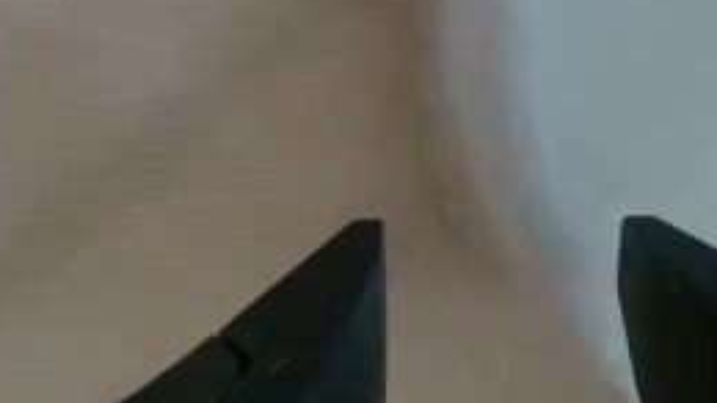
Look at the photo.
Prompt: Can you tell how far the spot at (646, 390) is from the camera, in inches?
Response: 3.9

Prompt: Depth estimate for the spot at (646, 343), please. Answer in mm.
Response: 97

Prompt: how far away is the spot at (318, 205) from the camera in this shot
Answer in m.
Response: 0.177

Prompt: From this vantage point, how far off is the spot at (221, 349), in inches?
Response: 3.0

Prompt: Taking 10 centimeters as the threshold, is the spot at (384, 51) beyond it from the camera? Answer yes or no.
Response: yes

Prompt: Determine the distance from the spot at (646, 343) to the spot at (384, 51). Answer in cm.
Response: 9.6

